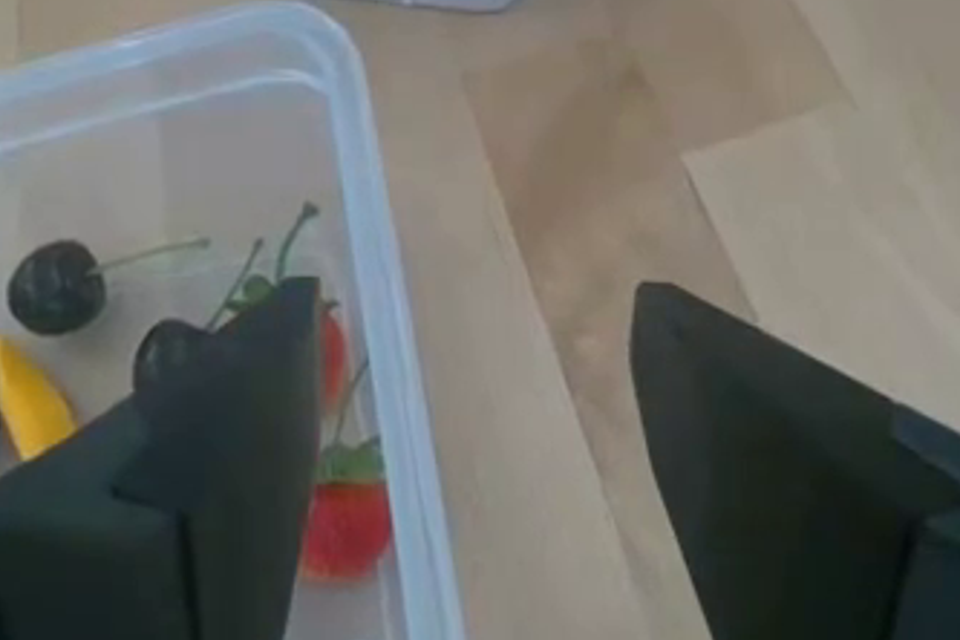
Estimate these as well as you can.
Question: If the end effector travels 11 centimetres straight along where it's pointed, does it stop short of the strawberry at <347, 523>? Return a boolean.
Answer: False

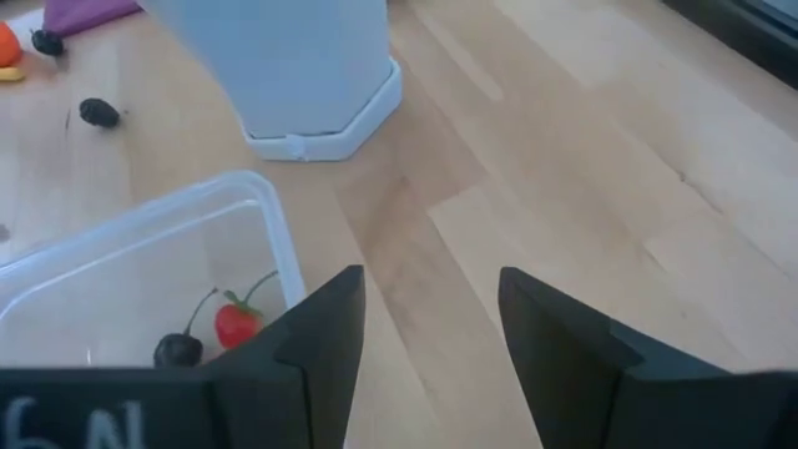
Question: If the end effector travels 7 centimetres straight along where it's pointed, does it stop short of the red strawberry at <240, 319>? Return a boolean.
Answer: True

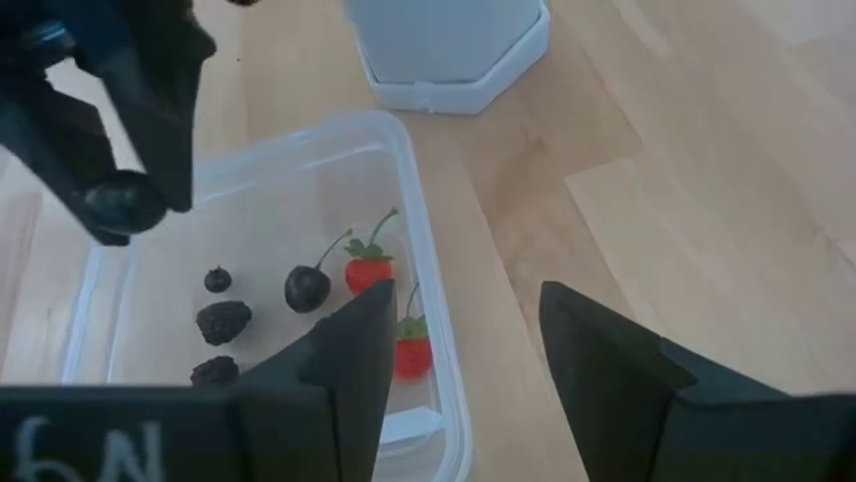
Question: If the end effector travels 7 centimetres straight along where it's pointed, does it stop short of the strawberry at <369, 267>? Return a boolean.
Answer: True

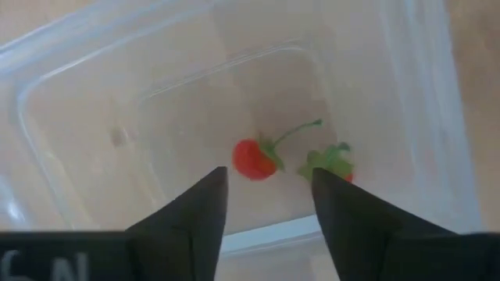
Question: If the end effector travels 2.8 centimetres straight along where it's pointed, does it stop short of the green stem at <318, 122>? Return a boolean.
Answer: True

